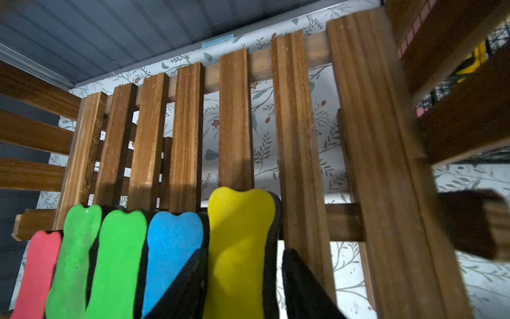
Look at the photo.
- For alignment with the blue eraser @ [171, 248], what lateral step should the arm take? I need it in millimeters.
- Left 44 mm.
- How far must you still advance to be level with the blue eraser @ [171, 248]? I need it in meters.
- 0.007 m.
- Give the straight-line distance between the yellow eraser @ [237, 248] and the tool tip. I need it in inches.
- 0.5 in.
